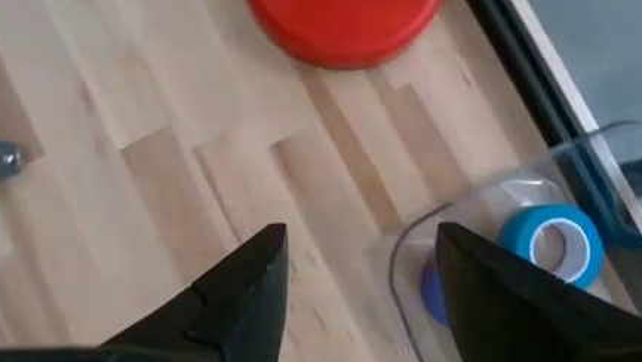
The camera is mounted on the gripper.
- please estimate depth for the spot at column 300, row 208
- 13.2 inches
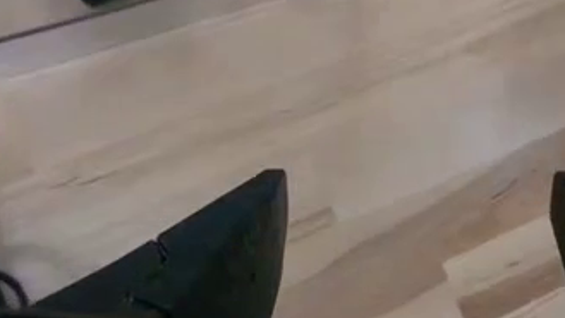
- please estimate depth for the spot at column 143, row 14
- 12.7 inches
